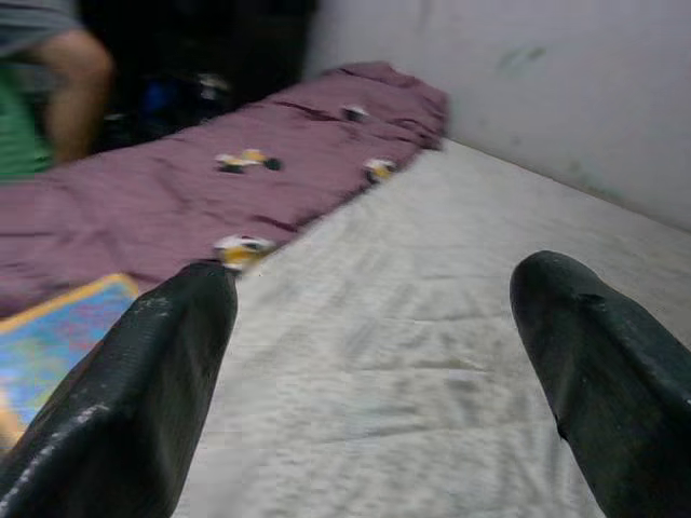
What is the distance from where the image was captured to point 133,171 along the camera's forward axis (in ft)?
2.70

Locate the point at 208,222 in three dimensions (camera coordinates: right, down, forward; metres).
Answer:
(-0.231, -0.062, 0.723)

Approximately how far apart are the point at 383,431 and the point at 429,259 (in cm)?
37.5

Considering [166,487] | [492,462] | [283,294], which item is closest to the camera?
[166,487]

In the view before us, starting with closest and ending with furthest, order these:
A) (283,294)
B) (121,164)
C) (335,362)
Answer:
(335,362), (283,294), (121,164)

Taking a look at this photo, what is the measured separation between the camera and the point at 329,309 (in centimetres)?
65.3

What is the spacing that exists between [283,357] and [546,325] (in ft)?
1.67

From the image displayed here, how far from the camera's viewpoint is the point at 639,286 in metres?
0.88

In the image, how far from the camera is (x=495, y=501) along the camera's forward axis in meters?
0.46

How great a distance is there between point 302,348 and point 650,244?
923 mm

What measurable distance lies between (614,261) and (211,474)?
2.927 feet

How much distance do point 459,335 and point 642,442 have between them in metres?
0.62

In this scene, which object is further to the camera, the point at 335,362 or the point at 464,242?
the point at 464,242

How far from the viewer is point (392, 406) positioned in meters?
0.54

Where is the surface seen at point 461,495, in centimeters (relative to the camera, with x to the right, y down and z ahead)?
(11.9, 24.8, 46.2)

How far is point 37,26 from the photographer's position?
1030 millimetres

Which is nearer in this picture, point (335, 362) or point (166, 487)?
point (166, 487)

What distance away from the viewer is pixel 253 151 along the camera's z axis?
3.154 feet

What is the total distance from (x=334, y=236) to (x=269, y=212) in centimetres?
12.5

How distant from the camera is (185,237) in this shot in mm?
679

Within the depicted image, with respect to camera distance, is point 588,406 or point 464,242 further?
point 464,242

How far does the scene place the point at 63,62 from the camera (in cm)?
104.6

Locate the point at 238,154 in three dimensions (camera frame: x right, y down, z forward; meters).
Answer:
(-0.237, -0.226, 0.938)
